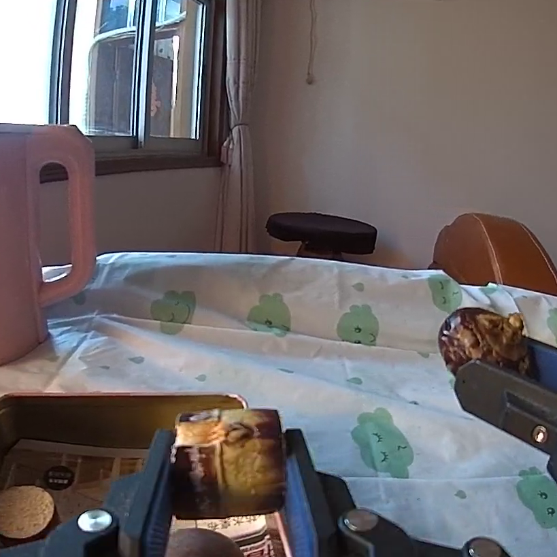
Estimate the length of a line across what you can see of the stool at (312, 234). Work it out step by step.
Physical span ≈ 57.7 cm
Edge pixels: (266, 230), (376, 240)
Span in pixels = √((376 - 266)² + (240 - 230)²) = 110 px
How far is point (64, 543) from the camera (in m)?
0.069
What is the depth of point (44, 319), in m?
0.383
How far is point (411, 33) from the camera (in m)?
1.810
